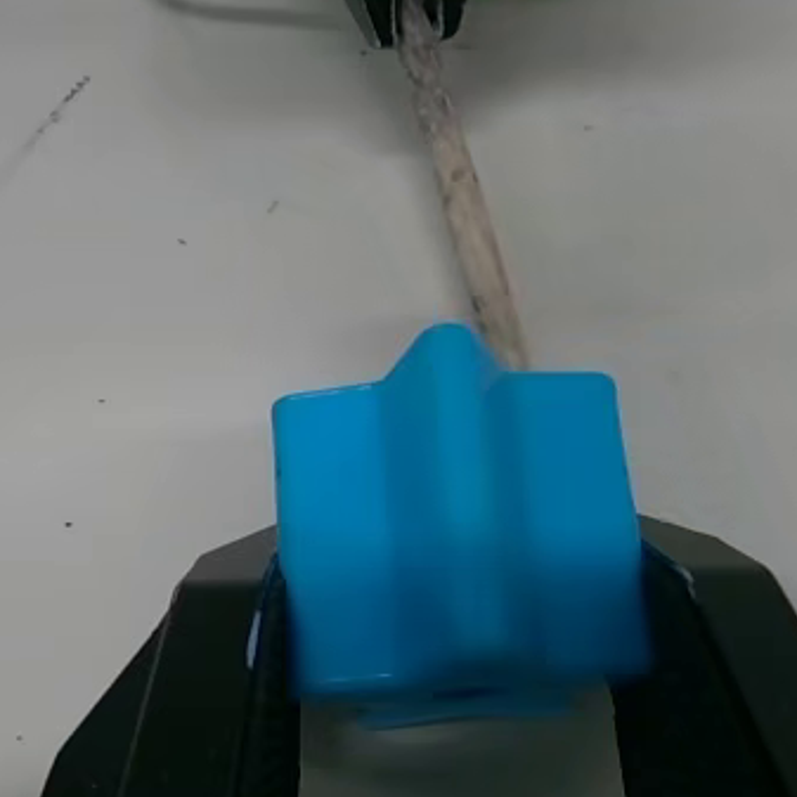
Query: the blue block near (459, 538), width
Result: 3.0cm
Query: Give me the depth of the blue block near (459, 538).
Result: 7.0cm
